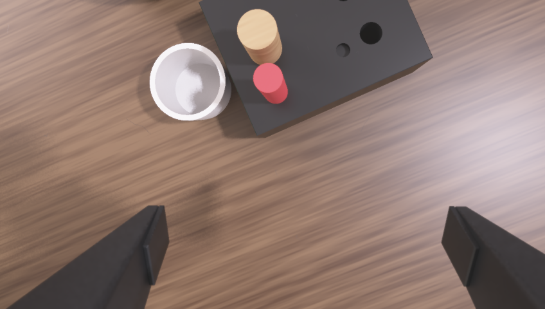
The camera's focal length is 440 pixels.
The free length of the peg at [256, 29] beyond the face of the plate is 5 cm.
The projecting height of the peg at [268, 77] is 6 cm.
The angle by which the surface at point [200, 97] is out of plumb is 90°.
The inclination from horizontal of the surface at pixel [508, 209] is 0°.
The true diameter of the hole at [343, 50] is 1 cm.
